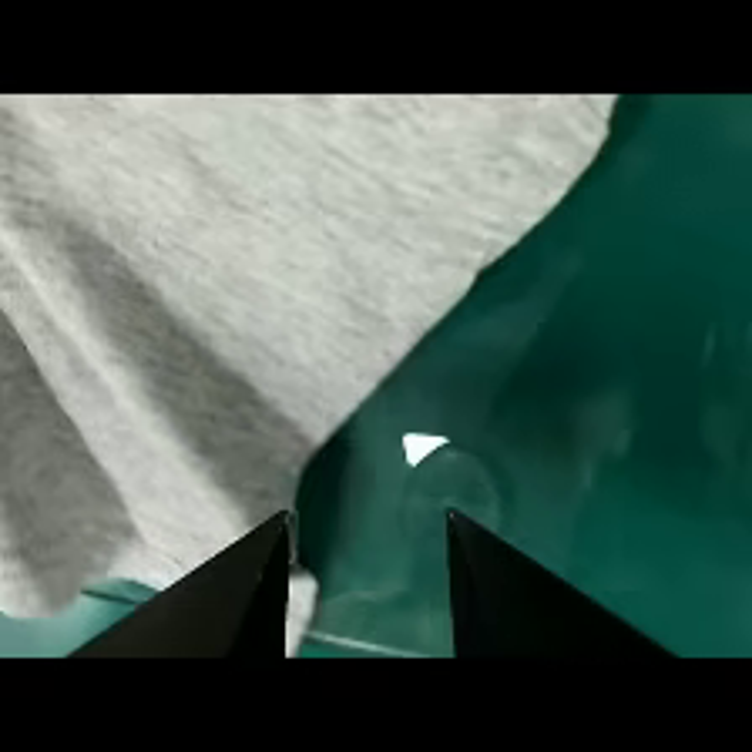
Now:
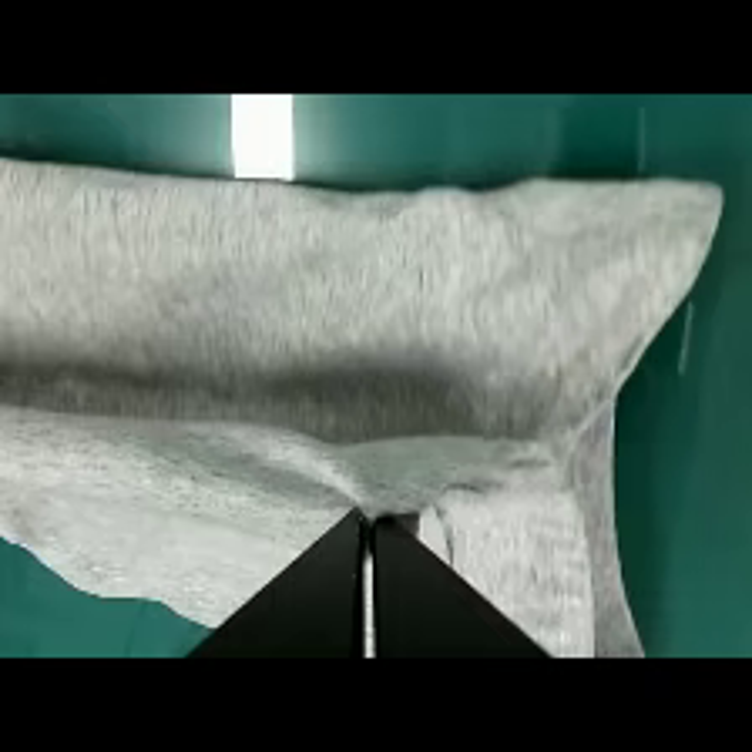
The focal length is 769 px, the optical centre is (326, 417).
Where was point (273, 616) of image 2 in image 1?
on the gripper
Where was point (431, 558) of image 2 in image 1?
on the gripper
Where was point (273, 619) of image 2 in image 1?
on the gripper
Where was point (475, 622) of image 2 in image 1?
on the gripper
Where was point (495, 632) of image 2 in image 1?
on the gripper
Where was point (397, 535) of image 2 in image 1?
on the gripper
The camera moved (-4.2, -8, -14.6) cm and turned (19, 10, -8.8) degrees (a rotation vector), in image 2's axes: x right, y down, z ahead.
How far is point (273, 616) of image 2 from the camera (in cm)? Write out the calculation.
In image 1: it moves with the camera, so can't triangulate
Estimated depth ≈ 11.5 cm
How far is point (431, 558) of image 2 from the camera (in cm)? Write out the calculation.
In image 1: it moves with the camera, so can't triangulate
Estimated depth ≈ 13.8 cm
